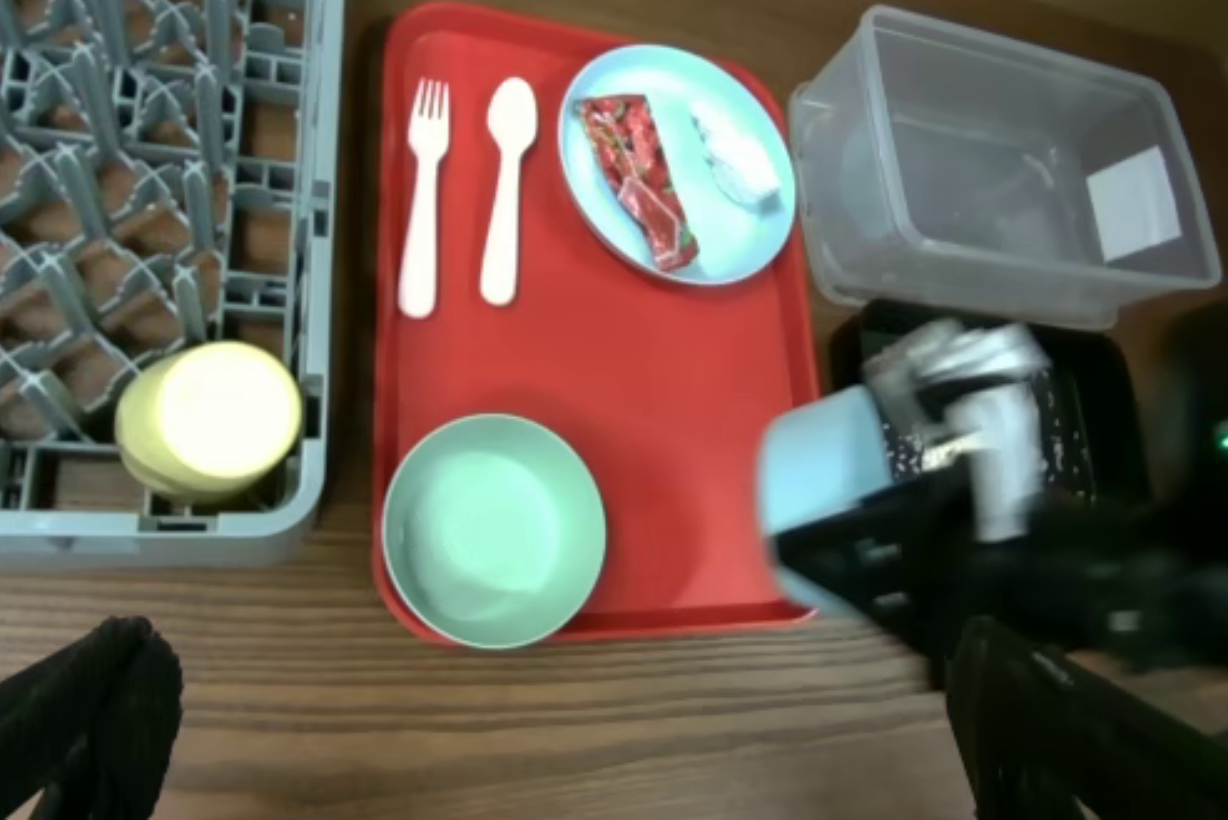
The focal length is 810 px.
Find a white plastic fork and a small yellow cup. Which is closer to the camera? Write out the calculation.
White plastic fork: pixel (419, 198), depth ~ 49.3 cm
Small yellow cup: pixel (212, 412), depth ~ 32.9 cm
Compare the depths: 32.9 < 49.3
Closer: small yellow cup
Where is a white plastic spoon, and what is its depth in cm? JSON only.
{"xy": [509, 153], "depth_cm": 52.4}
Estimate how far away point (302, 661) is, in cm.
41.2
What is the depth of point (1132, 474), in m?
0.615
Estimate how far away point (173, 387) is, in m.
0.325
